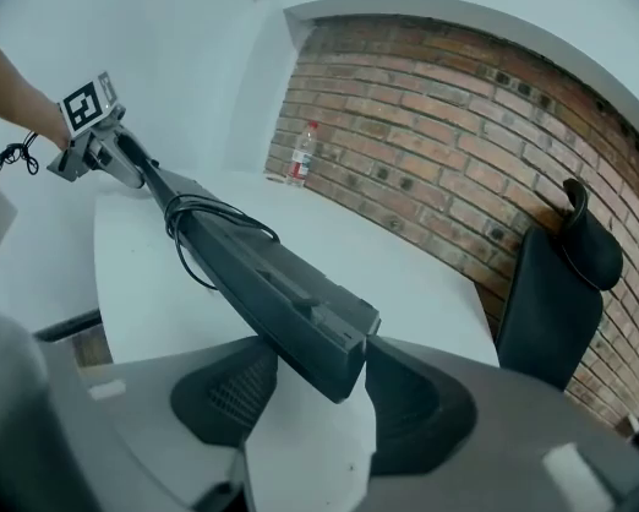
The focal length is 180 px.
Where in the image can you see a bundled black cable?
[186,202]

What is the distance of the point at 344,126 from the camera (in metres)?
0.527

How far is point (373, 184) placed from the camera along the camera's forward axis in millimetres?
530

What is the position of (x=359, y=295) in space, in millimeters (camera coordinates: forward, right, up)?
(230, 50, -50)

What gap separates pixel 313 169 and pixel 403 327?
594mm

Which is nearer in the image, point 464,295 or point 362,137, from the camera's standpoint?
point 464,295

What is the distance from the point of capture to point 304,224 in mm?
367

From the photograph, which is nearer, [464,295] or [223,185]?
[464,295]

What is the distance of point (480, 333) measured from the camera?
235mm

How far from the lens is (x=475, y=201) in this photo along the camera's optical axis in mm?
390

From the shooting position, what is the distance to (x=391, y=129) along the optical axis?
457mm

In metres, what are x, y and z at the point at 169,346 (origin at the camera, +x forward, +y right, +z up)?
(0.106, -0.108, -0.066)

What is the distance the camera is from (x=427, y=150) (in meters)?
0.422

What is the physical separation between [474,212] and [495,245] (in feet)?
0.352

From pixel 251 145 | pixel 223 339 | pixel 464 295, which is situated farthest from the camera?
pixel 251 145

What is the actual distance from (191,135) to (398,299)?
2.546ft

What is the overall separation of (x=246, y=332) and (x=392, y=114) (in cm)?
62.6

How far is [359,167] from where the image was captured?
21.28 inches
